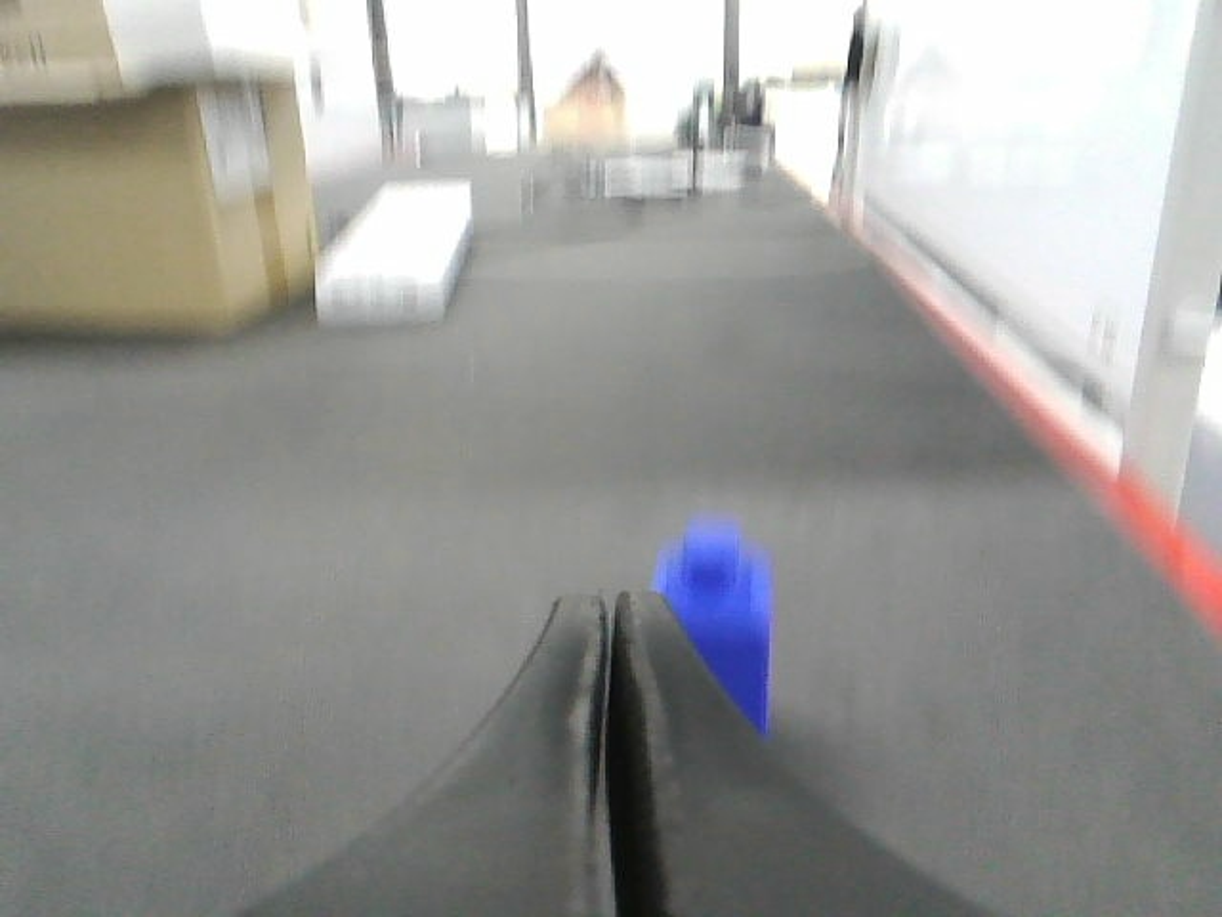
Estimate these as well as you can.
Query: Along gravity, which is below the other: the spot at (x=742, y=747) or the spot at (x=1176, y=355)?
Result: The spot at (x=1176, y=355).
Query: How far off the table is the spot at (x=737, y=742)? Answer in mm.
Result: 204 mm.
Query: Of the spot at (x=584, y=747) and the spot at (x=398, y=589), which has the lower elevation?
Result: The spot at (x=398, y=589).
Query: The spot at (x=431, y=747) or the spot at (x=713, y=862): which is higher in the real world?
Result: The spot at (x=713, y=862).
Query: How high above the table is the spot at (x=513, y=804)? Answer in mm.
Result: 207 mm.
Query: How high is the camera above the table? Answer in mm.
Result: 263 mm.
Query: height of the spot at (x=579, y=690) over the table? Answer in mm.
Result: 204 mm.
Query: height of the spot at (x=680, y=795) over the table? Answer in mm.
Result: 207 mm.
